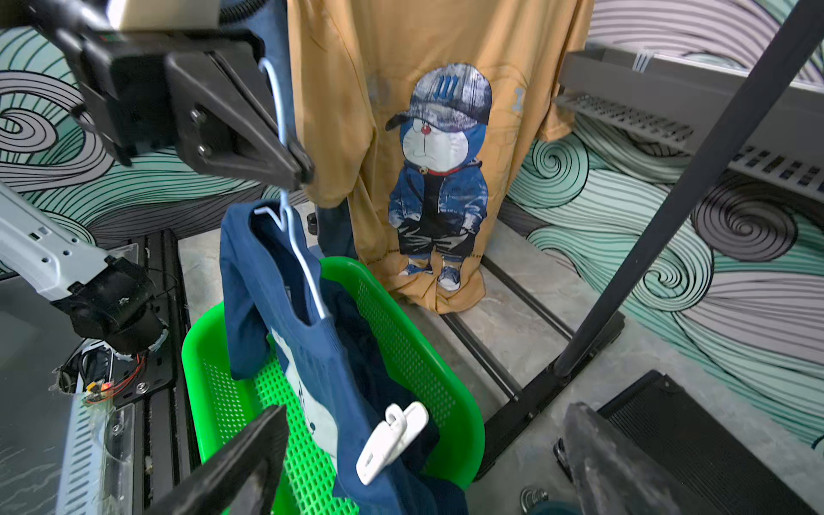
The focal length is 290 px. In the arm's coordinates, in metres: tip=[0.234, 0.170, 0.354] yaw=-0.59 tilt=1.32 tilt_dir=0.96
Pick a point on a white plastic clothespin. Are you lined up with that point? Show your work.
White plastic clothespin: pixel (393, 435)
Going straight down, the gripper lands at: (403, 503)
Offset right in the picture ≈ -0.009 m
Offset up in the picture ≈ 0.019 m
Picture right, in the arm's axes = (cos(yaw), sin(yaw)) = (cos(-0.59), sin(-0.59)) = (0.831, -0.556)
Picture up, in the arm's axes = (-sin(yaw), cos(yaw)) = (0.556, 0.831)
Move = offset right · picture right + offset up · picture up = -0.009 · (0.831, -0.556) + 0.019 · (0.556, 0.831) = (0.003, 0.021) m
Goal = tip + move = (0.234, 0.170) + (0.003, 0.021) = (0.237, 0.191) m
Length of the move = √(0.003² + 0.021²) = 0.021 m
Lined up (within 0.02 m)? 0.021 ≥ 0.02, so no
